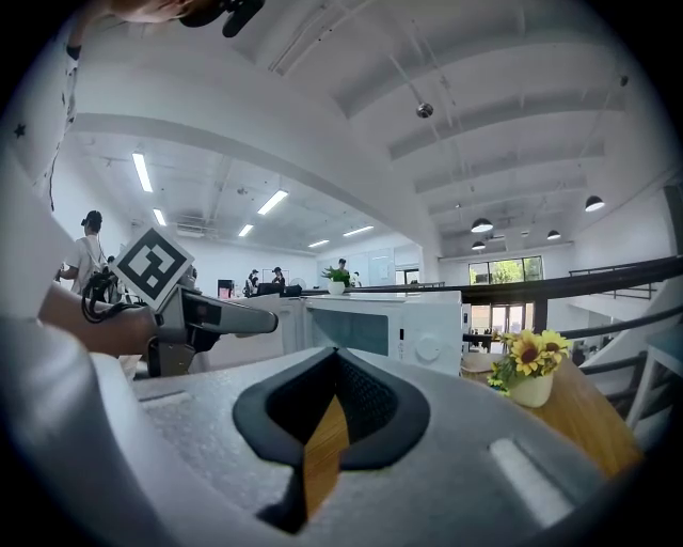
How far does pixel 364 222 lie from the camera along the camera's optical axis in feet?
16.520

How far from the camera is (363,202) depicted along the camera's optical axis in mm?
2137

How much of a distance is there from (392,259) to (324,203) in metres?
2.731

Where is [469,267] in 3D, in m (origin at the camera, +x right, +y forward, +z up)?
(4.471, 4.758, 0.119)

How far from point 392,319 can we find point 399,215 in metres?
3.121

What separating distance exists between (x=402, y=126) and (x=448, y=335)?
11.360ft

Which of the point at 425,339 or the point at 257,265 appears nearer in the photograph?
the point at 425,339

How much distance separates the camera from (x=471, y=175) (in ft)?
9.379

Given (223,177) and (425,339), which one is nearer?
(425,339)

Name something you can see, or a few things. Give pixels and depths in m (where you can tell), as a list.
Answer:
- sunflowers (531, 357)
- microwave (375, 322): 0.621 m

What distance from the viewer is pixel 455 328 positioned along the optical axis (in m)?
0.215

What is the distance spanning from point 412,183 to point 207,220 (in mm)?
6263

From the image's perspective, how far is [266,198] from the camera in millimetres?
3824

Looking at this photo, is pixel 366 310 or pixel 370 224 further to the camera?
pixel 370 224

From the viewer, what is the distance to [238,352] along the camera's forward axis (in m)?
0.371

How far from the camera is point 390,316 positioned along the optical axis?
1.059 feet

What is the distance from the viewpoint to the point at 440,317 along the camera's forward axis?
0.758 feet

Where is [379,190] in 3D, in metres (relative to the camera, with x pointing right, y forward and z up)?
(0.642, 2.476, 1.332)
